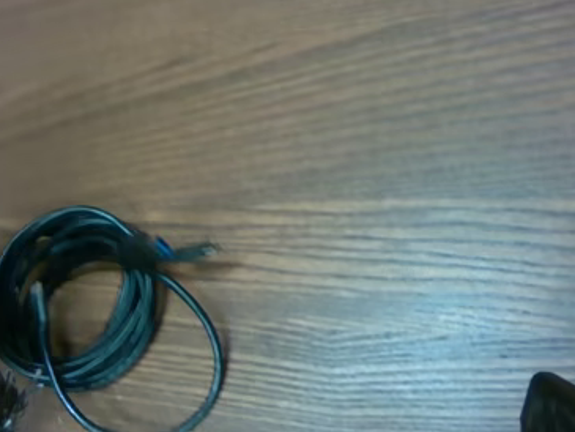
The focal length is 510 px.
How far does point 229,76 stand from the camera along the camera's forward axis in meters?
0.353

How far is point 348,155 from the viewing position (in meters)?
0.304

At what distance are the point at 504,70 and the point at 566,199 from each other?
0.083 metres

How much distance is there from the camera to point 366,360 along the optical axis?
263 millimetres

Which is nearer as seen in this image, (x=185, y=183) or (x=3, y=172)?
(x=185, y=183)

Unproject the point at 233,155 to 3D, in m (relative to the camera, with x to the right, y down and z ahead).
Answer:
(-0.035, -0.039, 0.330)

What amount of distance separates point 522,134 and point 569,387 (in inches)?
8.59

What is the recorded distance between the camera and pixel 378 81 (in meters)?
0.314

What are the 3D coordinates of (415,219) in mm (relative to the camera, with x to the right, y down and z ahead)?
(69, 2, 278)

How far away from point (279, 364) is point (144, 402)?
3.34 inches

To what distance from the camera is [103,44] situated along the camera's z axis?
0.405m

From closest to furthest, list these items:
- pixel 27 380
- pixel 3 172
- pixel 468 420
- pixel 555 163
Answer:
pixel 468 420 → pixel 555 163 → pixel 27 380 → pixel 3 172

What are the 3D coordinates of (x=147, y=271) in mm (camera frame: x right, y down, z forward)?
(-85, 34, 309)

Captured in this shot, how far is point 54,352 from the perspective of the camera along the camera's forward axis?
32.3cm

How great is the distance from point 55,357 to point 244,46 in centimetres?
24.1

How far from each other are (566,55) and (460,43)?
0.057m

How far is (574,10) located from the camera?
0.289 m

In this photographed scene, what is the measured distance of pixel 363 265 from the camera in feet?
0.918

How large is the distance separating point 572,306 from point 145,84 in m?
0.308

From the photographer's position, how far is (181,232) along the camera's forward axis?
323 mm

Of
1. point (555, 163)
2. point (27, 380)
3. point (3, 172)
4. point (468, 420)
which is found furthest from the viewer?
point (3, 172)

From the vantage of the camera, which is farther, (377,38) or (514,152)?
(377,38)

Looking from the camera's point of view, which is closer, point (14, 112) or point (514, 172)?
point (514, 172)
